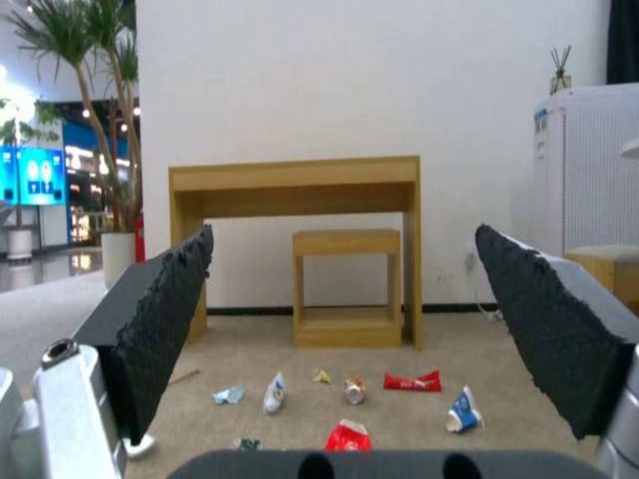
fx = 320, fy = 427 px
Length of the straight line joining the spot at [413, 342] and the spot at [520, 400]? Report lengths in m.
About 0.57 m.
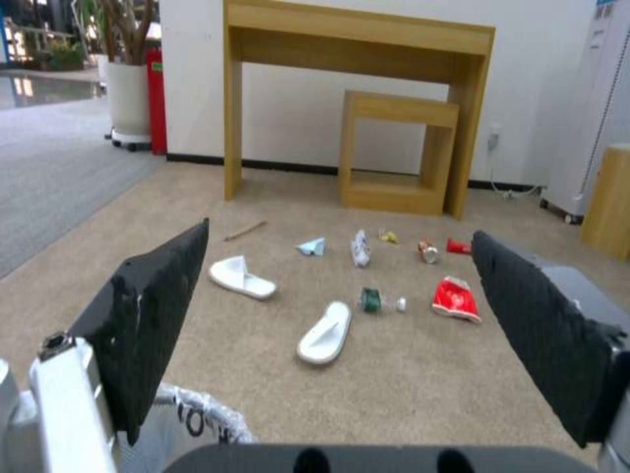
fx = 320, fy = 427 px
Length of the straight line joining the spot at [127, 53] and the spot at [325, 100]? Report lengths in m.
About 1.44 m.
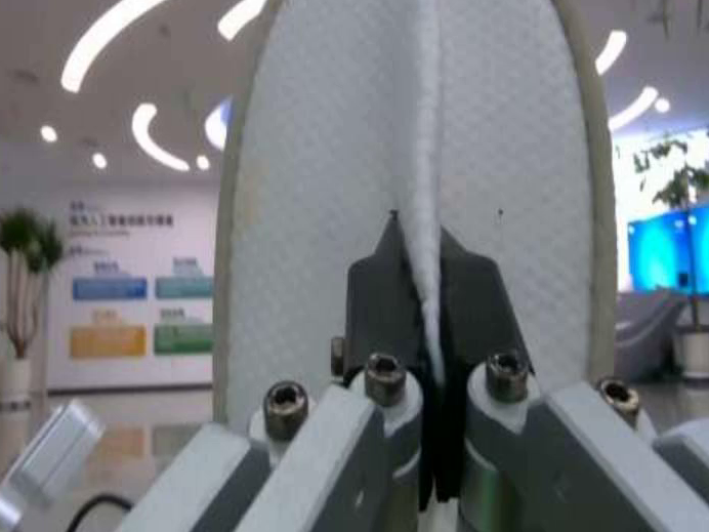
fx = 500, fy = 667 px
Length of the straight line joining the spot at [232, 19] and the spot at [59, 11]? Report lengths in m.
About 1.42 m.
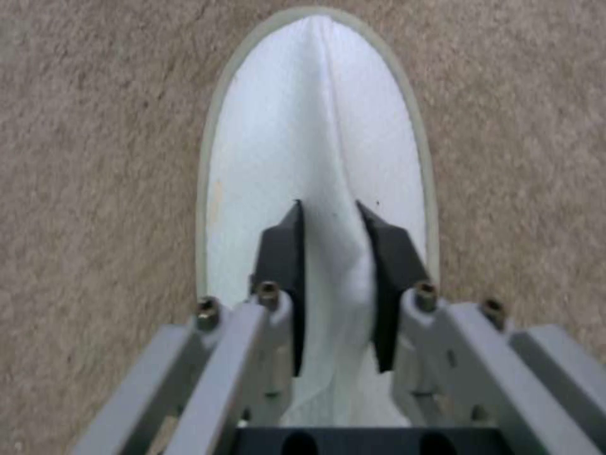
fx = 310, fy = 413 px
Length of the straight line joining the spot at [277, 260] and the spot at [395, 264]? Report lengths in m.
About 0.04 m.
